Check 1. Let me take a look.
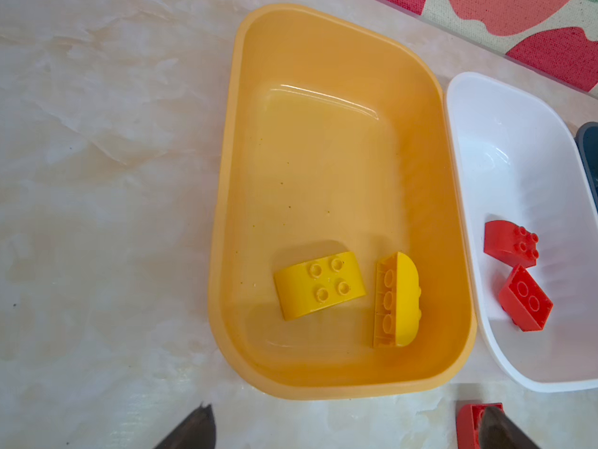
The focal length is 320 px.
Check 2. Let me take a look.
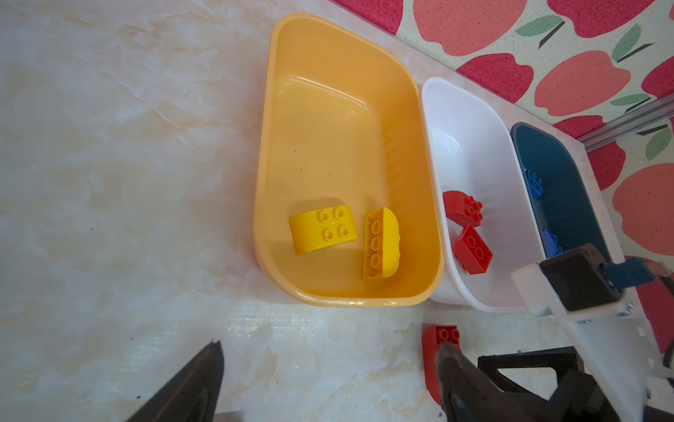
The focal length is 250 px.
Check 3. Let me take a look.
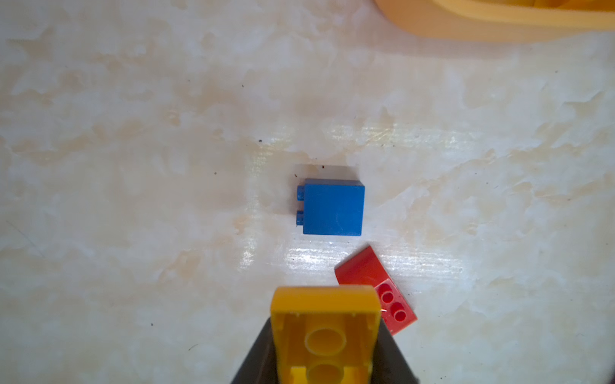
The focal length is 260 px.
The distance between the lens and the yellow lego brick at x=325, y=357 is 2.9 inches.
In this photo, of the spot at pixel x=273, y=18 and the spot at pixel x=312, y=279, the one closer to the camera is the spot at pixel x=273, y=18.
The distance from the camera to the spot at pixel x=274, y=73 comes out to 6.3 inches.
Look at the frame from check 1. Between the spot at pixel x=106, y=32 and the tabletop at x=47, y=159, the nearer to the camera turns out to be the tabletop at x=47, y=159.
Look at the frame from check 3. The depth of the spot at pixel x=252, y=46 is 6.1 inches.
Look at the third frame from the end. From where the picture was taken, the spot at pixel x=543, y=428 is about 9.5 inches away.
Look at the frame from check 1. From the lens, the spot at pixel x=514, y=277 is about 10.4 inches away.
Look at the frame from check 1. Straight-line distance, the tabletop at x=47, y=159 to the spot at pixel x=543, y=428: 16.6 inches.
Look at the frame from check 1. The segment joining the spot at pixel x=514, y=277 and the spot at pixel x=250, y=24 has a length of 11.3 inches.
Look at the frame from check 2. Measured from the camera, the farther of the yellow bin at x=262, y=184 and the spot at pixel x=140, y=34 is the spot at pixel x=140, y=34.
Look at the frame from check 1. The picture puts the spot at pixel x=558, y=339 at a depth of 10.2 inches.
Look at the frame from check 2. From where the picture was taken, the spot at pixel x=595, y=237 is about 15.1 inches away.
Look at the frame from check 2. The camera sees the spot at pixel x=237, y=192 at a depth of 8.8 inches.
